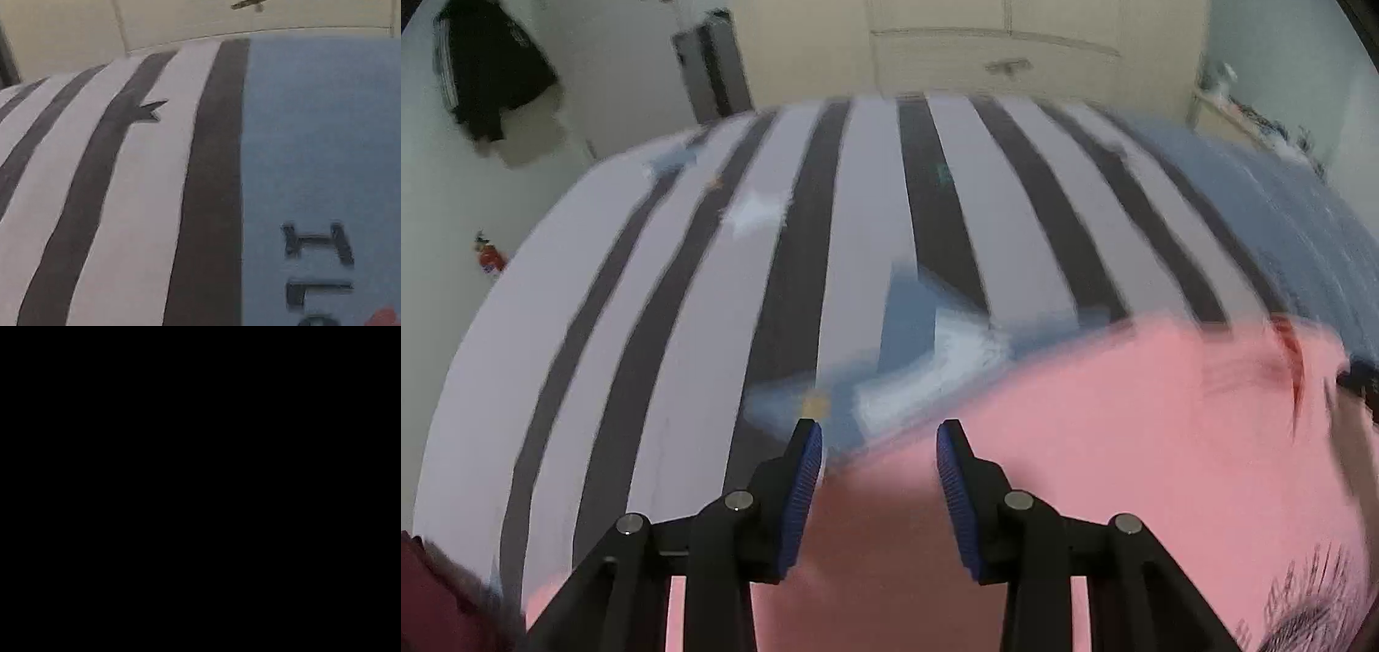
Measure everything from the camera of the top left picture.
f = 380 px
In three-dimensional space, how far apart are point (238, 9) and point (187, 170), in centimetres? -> 89.9 cm
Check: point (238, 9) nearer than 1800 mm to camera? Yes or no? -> yes
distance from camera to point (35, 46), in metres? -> 1.164 m
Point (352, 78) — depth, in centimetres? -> 37.8 cm
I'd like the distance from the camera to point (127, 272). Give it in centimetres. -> 23.0 cm
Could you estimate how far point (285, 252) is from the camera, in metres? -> 0.218 m
